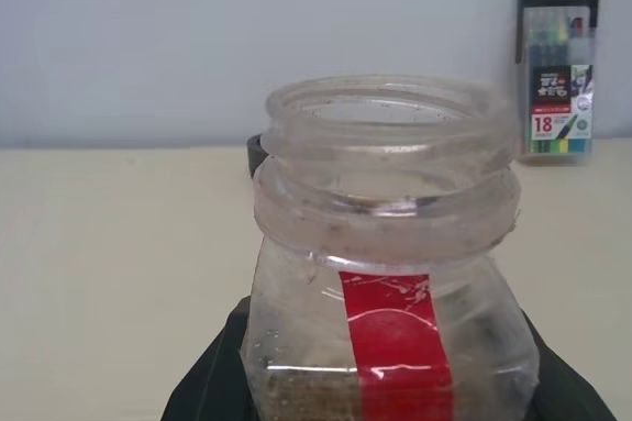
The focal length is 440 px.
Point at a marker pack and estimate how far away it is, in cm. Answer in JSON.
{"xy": [556, 30], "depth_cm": 43.9}
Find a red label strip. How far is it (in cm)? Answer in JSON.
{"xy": [405, 376], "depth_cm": 5.7}
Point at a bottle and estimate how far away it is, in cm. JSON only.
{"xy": [390, 356], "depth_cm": 6.0}
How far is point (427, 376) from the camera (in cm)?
5.7
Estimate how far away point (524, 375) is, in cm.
6.2
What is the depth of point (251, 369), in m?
0.063
